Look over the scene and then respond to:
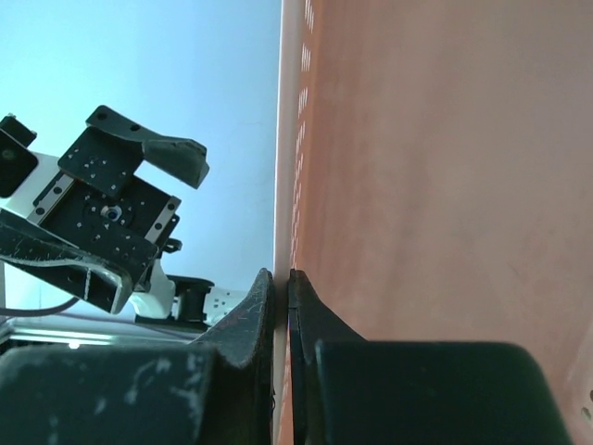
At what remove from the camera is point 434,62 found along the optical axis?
0.18 m

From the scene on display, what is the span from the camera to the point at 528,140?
186mm

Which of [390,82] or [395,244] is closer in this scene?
[390,82]

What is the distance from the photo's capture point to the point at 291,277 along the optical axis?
127 millimetres

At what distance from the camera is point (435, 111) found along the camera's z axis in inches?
7.26

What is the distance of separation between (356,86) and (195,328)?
1.780ft

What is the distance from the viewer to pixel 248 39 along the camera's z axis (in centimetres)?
84.1

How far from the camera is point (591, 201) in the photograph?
196 millimetres

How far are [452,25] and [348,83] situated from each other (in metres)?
0.06

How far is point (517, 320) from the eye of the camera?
224 mm

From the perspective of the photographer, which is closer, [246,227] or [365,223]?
[365,223]

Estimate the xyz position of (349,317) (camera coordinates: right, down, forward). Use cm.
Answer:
(3.4, 5.8, 22.9)

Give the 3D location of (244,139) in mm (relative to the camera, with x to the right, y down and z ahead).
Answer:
(-126, -208, 878)

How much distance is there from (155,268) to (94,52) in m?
0.64

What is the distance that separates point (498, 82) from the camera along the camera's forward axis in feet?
0.58

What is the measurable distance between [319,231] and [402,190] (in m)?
0.05

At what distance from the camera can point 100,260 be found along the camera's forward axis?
0.26 metres

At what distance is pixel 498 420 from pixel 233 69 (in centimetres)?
92.2

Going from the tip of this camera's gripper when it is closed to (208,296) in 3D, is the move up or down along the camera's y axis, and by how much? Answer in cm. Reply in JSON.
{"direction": "down", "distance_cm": 10.5}

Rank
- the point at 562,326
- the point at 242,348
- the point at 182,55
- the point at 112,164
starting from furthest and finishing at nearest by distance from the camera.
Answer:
1. the point at 182,55
2. the point at 112,164
3. the point at 562,326
4. the point at 242,348

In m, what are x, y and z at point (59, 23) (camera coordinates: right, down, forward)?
(-0.540, -0.460, 0.818)

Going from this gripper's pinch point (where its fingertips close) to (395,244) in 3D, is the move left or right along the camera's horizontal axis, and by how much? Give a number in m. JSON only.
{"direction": "right", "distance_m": 0.061}

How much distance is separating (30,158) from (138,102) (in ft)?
2.08

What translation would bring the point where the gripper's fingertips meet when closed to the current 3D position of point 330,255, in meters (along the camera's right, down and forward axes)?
(0.024, -0.002, 0.067)

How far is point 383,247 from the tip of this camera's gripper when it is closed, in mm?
84

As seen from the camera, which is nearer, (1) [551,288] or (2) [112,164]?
(1) [551,288]

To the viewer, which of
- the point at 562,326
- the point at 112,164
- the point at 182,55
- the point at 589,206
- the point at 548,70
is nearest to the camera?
the point at 548,70
